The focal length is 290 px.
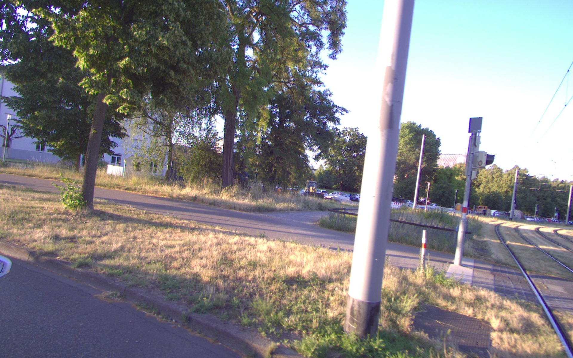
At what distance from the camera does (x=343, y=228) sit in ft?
36.8

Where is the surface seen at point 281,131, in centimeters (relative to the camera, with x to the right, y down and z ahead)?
(-49, -401, 2201)

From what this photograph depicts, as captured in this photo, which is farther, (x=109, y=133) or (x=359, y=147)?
(x=359, y=147)

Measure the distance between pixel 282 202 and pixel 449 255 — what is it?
9.87 metres

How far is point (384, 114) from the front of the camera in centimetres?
290

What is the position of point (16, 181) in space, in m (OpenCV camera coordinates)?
(-13.20, -0.24, 14.35)

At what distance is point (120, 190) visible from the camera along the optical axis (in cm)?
1521

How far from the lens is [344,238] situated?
32.5 feet

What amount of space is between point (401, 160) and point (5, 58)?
986 centimetres

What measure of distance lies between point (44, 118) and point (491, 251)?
22.2 metres

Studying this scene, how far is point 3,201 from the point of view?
27.5 feet

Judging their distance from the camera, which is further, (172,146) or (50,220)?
(172,146)

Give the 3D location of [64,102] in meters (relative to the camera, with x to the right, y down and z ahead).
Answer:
(-12.62, -4.60, 16.60)

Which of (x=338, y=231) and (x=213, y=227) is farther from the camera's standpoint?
(x=338, y=231)

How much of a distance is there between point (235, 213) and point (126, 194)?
586 cm

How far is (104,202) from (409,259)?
10318 millimetres

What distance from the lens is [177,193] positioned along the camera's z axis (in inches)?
593

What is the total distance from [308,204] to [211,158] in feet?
33.5

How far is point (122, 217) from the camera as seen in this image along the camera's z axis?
842 centimetres

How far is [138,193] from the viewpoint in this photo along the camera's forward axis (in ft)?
49.2

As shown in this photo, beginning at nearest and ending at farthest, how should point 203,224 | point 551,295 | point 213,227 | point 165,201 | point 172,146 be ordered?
1. point 551,295
2. point 213,227
3. point 203,224
4. point 165,201
5. point 172,146

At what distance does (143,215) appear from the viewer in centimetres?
927

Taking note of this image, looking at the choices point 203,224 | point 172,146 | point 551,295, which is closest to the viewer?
point 551,295
